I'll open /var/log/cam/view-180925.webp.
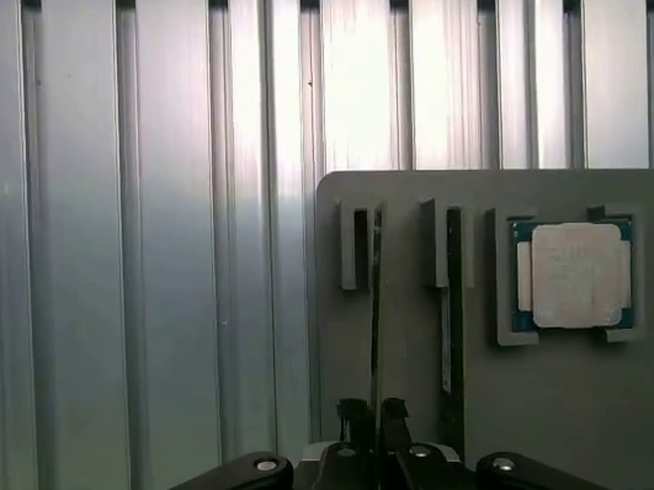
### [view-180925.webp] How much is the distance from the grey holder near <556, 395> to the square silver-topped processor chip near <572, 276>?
Taking depth into account, the grey holder near <556, 395> and the square silver-topped processor chip near <572, 276> are 5.5 cm apart.

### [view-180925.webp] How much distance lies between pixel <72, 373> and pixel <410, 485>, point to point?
The estimated distance from pixel <410, 485> to pixel <72, 373> is 17.2 cm.

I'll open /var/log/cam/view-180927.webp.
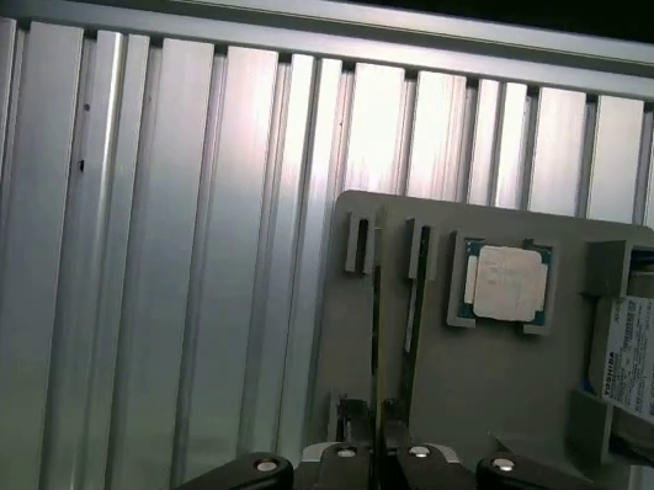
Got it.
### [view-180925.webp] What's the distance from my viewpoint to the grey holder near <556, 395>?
The grey holder near <556, 395> has a depth from the camera of 20.5 cm.

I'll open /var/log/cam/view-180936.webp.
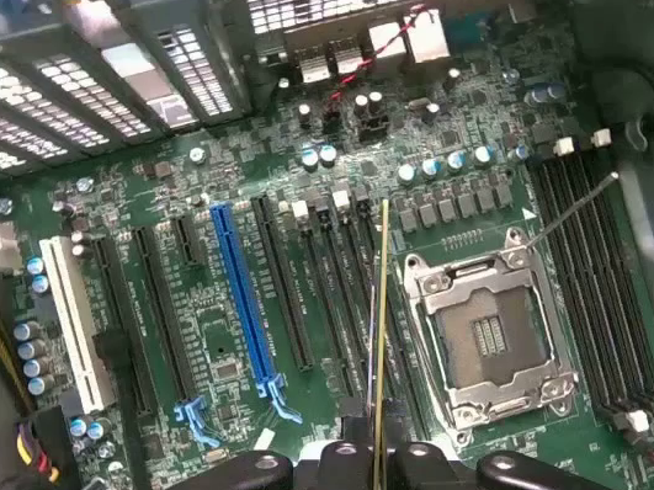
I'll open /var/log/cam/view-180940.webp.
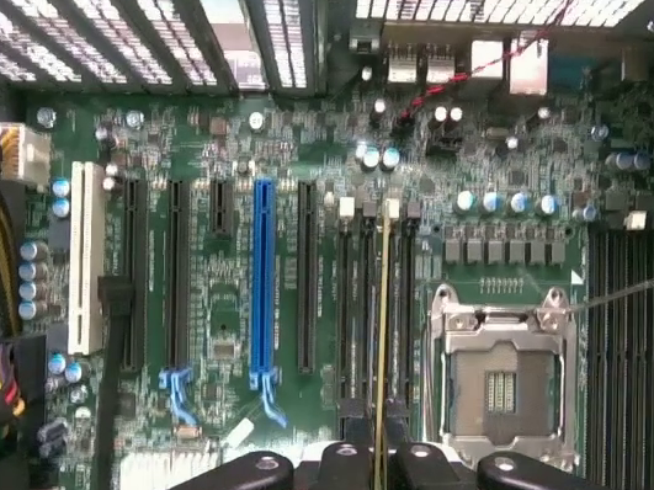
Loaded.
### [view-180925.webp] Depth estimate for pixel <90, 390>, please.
The range from the camera to pixel <90, 390> is 20.8 cm.

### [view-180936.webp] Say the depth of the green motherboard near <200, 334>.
The distance from the camera to the green motherboard near <200, 334> is 22.7 cm.

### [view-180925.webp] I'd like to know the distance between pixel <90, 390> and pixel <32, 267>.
Taking depth into account, pixel <90, 390> and pixel <32, 267> are 5.8 cm apart.

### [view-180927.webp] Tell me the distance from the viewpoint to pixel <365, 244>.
Relative to the camera, pixel <365, 244> sits at a depth of 29.5 cm.

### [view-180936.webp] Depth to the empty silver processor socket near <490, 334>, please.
In camera coordinates, the empty silver processor socket near <490, 334> has a depth of 22.7 cm.

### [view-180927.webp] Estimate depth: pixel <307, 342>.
Pixel <307, 342> has a depth from the camera of 29.9 cm.

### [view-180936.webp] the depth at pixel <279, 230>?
From the look of it, pixel <279, 230> is 23.1 cm from the camera.

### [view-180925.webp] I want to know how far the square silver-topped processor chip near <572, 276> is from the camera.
The square silver-topped processor chip near <572, 276> lies at roughly 19.3 cm from the camera.

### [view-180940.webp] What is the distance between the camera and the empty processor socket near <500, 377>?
The photo places the empty processor socket near <500, 377> at a depth of 23.1 cm.

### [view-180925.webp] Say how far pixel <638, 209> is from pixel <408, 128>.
The segment joining pixel <638, 209> and pixel <408, 128> has a length of 10.4 cm.

